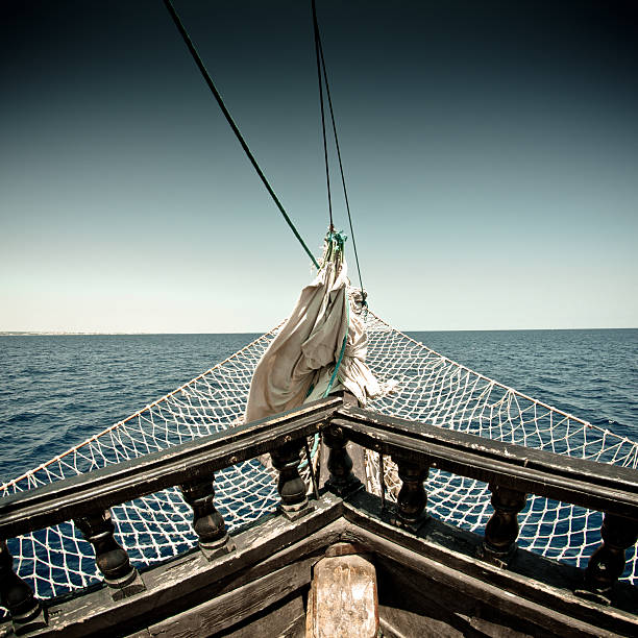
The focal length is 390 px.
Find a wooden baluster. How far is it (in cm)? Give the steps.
Position in the image: (109, 555)
Opposite edges: (89, 514), (131, 595)
Size in pixels = sqrt((131 - 89)^2 + (595 - 514)^2) = 91 px
Actual size ≈ 37.1 cm
Distance from the camera = focal length * actual size / size in pixels = 390 * 37.1 / 91 = 159.0 cm
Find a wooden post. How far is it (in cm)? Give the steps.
Position in the image: (609, 558)
Opposite edges: (593, 598), (624, 518)
Size in pixels = sqrt((624 - 593)^2 + (598 - 518)^2) = 86 px
Actual size ≈ 31.0 cm
Distance from the camera = focal length * actual size / size in pixels = 390 * 31.0 / 86 = 140.6 cm
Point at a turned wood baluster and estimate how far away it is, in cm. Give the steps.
Position in the image: (206, 518)
Opposite edges: (194, 482), (218, 555)
Size in pixels = sqrt((218 - 194)^2 + (555 - 482)^2) = 77 px
Actual size ≈ 34.3 cm
Distance from the camera = focal length * actual size / size in pixels = 390 * 34.3 / 77 = 173.7 cm
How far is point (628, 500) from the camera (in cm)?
130.6
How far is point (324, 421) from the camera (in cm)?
204.0
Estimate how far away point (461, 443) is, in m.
1.673
